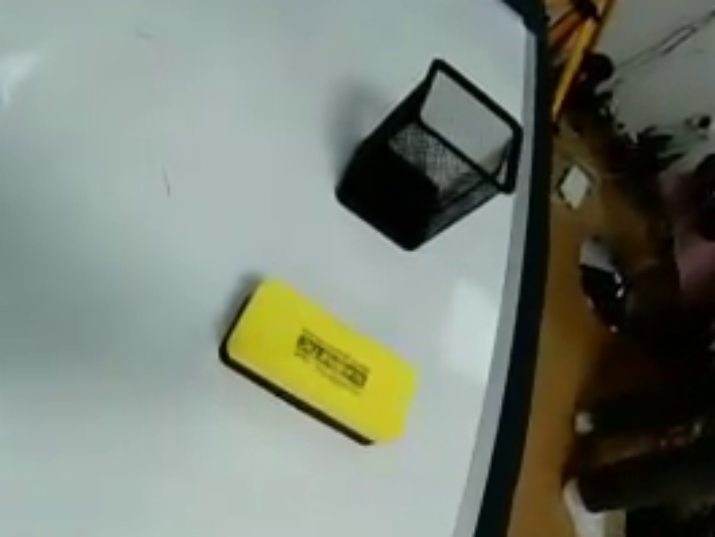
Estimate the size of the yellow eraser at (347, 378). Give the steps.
Real size ~ 10.9 cm
Edges: (241, 315), (406, 413)
Apparent size = sqrt((406 - 241)**2 + (413 - 315)**2) = 192 px
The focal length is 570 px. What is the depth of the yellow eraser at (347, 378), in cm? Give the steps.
Depth = focal length * real size / apparent size = 570 * 10.9 / 192 = 32.4 cm
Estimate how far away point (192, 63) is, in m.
0.372
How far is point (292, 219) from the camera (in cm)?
36.2
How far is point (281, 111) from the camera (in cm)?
39.0
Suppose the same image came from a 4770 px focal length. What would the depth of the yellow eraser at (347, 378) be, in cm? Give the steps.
Depth = focal length * real size / apparent size = 4770 * 10.9 / 192 = 270.8 cm
